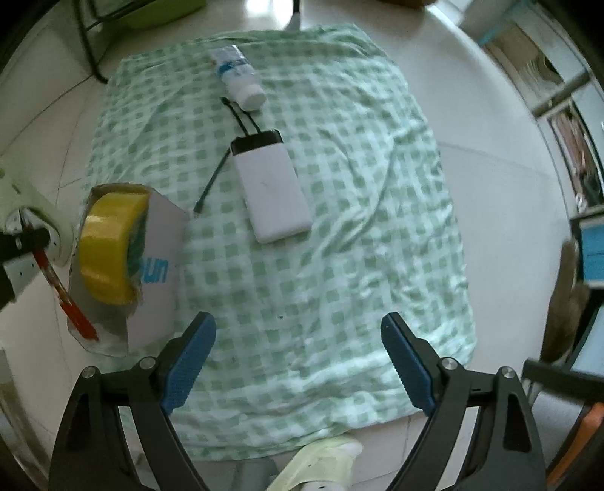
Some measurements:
Give the depth of point (227,439) relative to the camera. Tell me briefly.
22.6 centimeters.
How far off is point (371,174) from whoever took this picture? Answer in a sentence.
I'd estimate 29.1 centimeters.
Let me know the depth of point (439,331). Answer in a sentence.
I'd say 28.1 centimeters.
Can you tell how far point (433,298) is from the camera? Tell me briefly.
About 28.8 centimeters.
